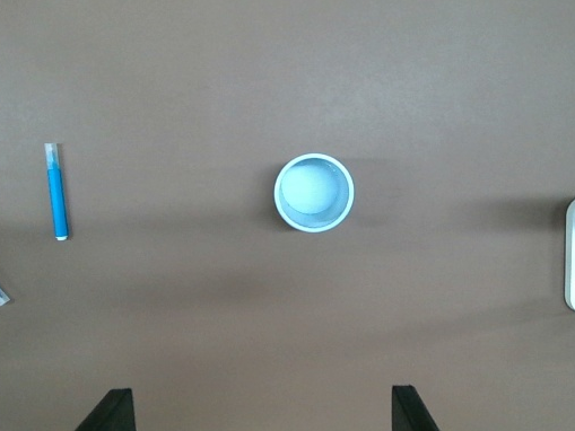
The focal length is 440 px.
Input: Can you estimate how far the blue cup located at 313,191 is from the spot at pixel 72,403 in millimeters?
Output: roughly 488 millimetres
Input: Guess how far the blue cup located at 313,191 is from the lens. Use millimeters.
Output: roughly 587 millimetres
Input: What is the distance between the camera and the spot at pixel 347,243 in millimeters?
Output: roughly 602 millimetres
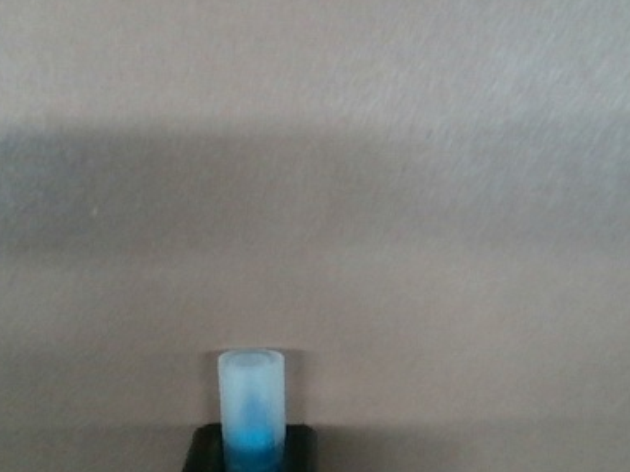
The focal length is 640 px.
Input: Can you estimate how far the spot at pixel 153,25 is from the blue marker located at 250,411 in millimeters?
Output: roughly 90 millimetres
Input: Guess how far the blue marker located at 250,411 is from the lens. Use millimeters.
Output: roughly 143 millimetres
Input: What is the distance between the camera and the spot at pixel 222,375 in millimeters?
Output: roughly 146 millimetres
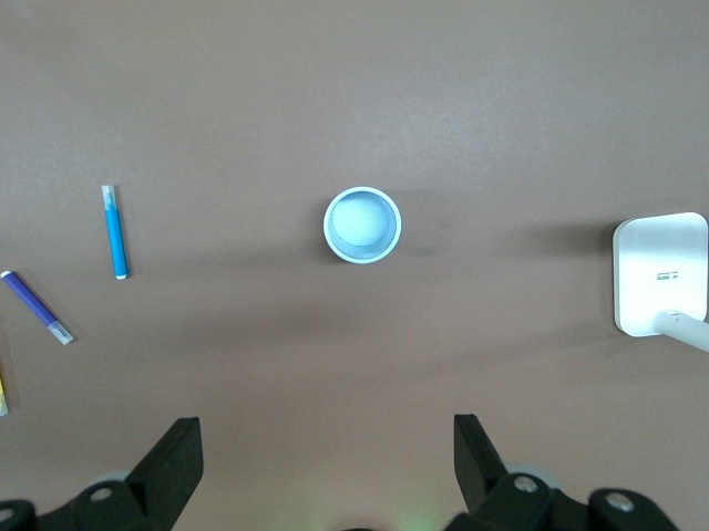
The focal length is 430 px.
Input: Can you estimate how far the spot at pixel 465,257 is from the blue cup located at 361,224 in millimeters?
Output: roughly 153 millimetres
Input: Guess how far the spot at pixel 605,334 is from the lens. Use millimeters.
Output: roughly 617 millimetres
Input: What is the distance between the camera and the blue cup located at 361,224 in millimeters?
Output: roughly 588 millimetres
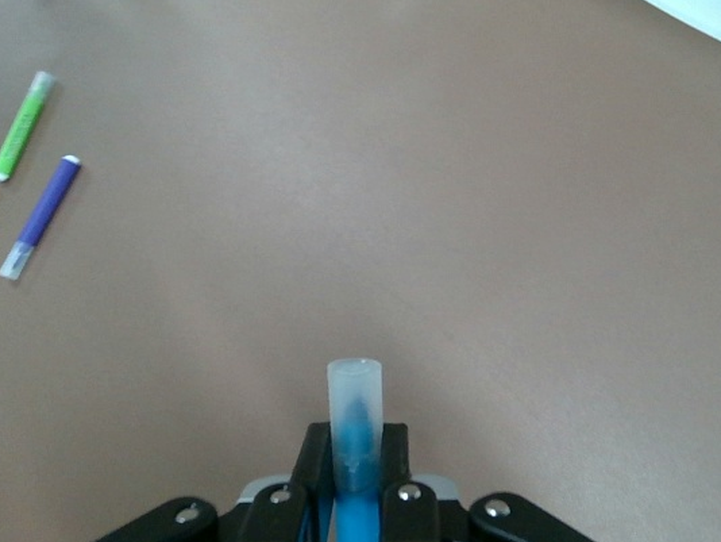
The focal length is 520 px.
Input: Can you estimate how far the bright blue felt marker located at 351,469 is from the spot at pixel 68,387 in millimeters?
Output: roughly 395 millimetres
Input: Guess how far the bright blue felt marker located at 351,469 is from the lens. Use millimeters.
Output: roughly 151 millimetres
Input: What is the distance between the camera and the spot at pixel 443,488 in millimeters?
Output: roughly 143 millimetres
